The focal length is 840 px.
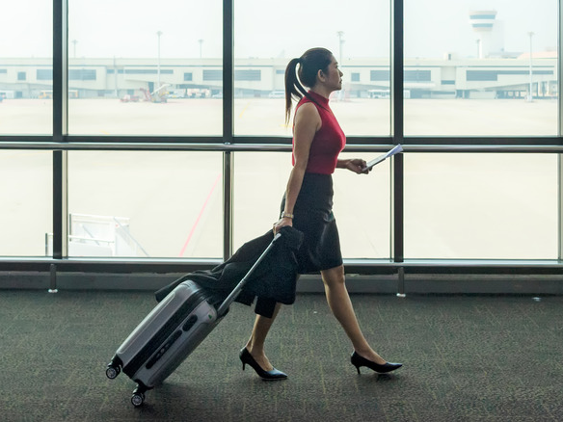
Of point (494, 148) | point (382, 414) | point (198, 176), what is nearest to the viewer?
point (382, 414)

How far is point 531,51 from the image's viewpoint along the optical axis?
517 centimetres

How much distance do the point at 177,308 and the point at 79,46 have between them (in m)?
2.72

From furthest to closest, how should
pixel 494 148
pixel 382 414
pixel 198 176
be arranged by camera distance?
pixel 198 176, pixel 494 148, pixel 382 414

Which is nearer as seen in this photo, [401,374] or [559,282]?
[401,374]

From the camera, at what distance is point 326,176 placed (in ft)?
10.5

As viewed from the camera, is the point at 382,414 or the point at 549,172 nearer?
the point at 382,414

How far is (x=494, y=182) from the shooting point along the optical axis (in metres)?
6.55

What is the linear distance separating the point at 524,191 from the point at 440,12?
1.68 meters

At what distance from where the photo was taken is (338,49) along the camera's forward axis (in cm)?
527

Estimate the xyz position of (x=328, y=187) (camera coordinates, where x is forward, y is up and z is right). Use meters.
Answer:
(3.22, 0.09, 0.18)

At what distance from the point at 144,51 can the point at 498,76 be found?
7.42 ft

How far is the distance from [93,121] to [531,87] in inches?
107

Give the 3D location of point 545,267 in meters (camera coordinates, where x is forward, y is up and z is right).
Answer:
(4.83, -0.33, 1.52)

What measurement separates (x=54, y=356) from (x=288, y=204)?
4.10ft

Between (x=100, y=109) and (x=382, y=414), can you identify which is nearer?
(x=382, y=414)

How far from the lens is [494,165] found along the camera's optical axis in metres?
5.54

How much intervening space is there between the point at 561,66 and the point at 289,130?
168 centimetres

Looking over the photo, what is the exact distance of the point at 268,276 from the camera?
3065 millimetres

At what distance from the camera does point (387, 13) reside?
5039 millimetres

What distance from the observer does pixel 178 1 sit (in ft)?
17.4

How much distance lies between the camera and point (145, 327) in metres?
3.02

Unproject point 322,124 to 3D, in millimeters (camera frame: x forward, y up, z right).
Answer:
(3155, 323, 153)
